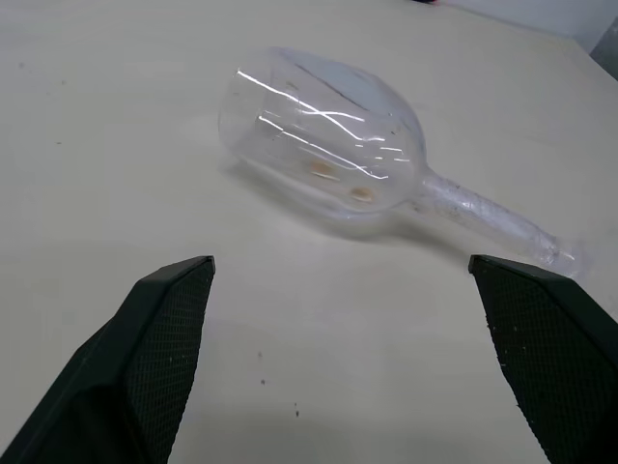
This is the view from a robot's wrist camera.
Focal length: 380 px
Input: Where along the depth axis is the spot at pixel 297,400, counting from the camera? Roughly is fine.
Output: 14 centimeters
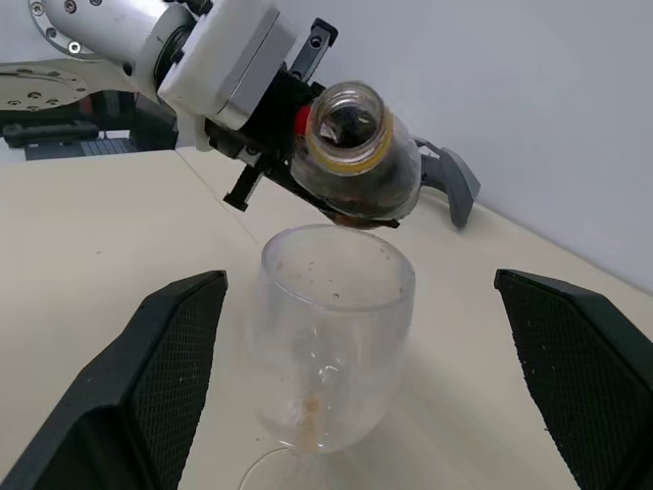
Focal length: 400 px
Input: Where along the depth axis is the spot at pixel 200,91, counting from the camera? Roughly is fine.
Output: 14 centimeters
